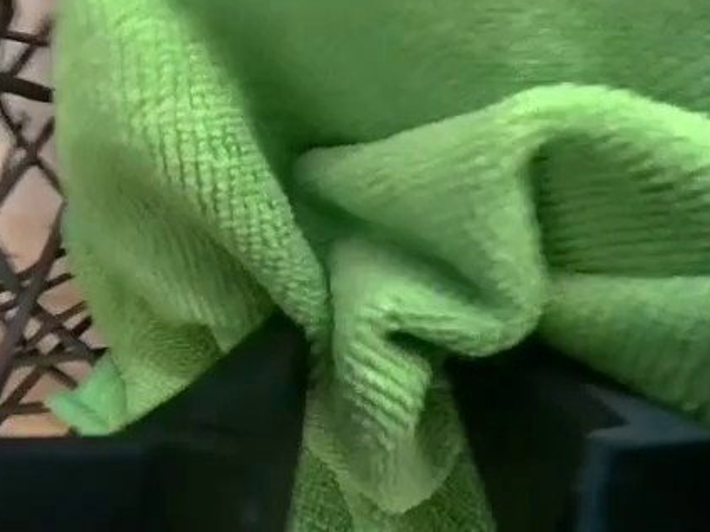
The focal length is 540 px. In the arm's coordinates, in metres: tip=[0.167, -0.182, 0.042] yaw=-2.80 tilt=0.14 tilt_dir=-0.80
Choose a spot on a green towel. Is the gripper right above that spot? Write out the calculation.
Green towel: pixel (460, 138)
Going straight down, the gripper lands at: (386, 321)
Error right in the image ~ 0.007 m
Error up in the image ~ 0.039 m
Image right, in the arm's axes = (cos(yaw), sin(yaw)) = (cos(-2.80), sin(-2.80)) = (-0.942, -0.335)
Image up, in the arm's axes = (-sin(yaw), cos(yaw)) = (0.335, -0.942)
Move = error right * image right + error up * image up = 0.007 * (-0.942, -0.335) + 0.039 * (0.335, -0.942) = (0.006, -0.039) m
Target = tip + move = (0.167, -0.182) + (0.006, -0.039) = (0.173, -0.221) m
Distance to move = sqrt(0.006**2 + (-0.039)**2) = 0.039 m
Lined up (within 0.02 m)? 0.039 >= 0.02, so no
